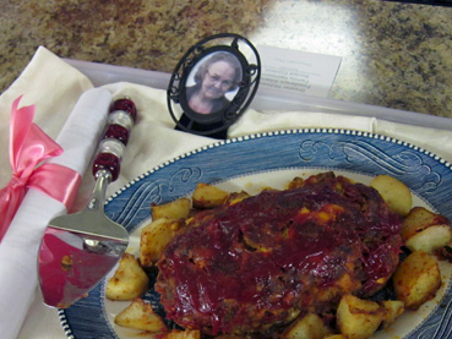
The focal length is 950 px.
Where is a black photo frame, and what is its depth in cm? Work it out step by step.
Position in the image: (213, 85)
Edge pixels: (184, 130), (244, 38)
Span in the image = sqrt((244 - 184)^2 + (130 - 38)^2) = 110 px
Actual span: about 10.0 cm
Depth = focal length * actual span / span in the image = 950 * 10.0 / 110 = 86.4 cm
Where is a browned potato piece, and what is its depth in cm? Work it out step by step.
Position in the image: (417, 279)
Edge pixels: (406, 307), (426, 253)
Span in the image = sqrt((426 - 406)^2 + (307 - 253)^2) = 58 px
Actual span: about 4.3 cm
Depth = focal length * actual span / span in the image = 950 * 4.3 / 58 = 70.4 cm
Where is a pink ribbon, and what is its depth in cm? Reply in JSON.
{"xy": [30, 170], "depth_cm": 84.2}
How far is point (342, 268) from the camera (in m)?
0.703
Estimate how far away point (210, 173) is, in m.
0.840
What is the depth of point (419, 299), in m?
0.703
